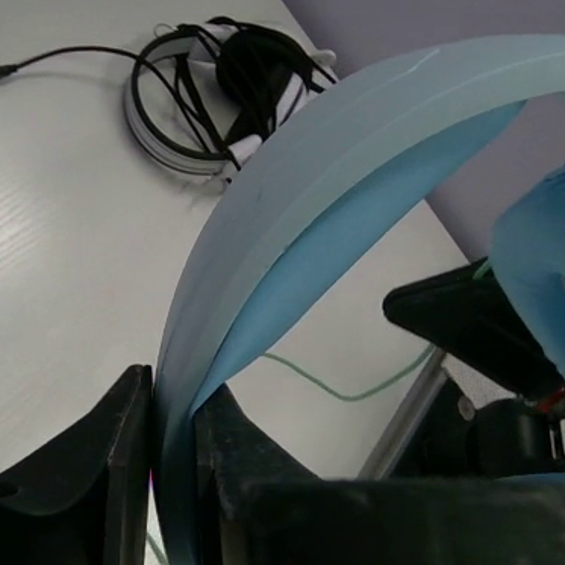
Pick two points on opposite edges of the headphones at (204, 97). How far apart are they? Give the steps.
Physical size: about 17.9 cm
Edges: (147, 152), (276, 30)
Size in the image = sqrt((276 - 147)^2 + (152 - 30)^2) = 178 px
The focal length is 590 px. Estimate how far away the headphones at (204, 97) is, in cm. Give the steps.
Distance = focal length * physical size / size in the image = 590 * 17.9 / 178 = 59.3 cm
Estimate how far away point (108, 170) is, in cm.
54.0
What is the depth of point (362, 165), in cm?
10.6
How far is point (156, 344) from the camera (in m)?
0.516
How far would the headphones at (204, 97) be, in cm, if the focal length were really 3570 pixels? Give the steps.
Distance = focal length * physical size / size in the image = 3570 * 17.9 / 178 = 359.0 cm
